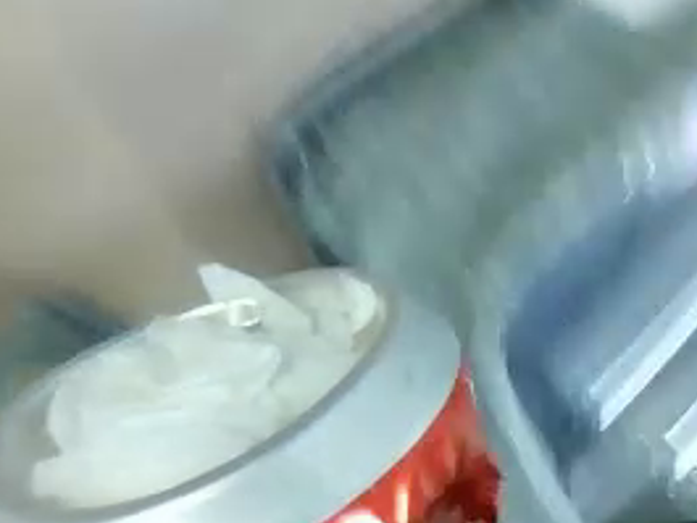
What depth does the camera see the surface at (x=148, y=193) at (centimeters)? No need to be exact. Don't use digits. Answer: twenty-eight centimetres
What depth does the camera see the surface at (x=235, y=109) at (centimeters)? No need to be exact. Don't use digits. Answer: twenty-eight centimetres
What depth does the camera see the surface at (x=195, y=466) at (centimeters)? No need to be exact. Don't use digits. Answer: nine centimetres
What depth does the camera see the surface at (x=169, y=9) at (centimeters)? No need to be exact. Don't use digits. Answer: twenty-six centimetres
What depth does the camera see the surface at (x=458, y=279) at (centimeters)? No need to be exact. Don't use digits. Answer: twenty centimetres
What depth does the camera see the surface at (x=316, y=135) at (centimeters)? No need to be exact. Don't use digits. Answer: twenty-seven centimetres
